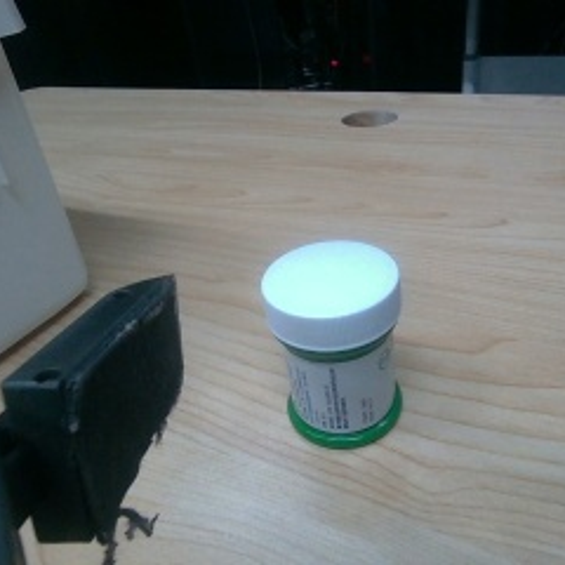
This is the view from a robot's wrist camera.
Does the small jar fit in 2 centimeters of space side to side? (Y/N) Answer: N
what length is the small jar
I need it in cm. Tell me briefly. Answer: Best guess, 6.5 centimeters.
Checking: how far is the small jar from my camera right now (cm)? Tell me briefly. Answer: 14.6 centimeters from the camera.
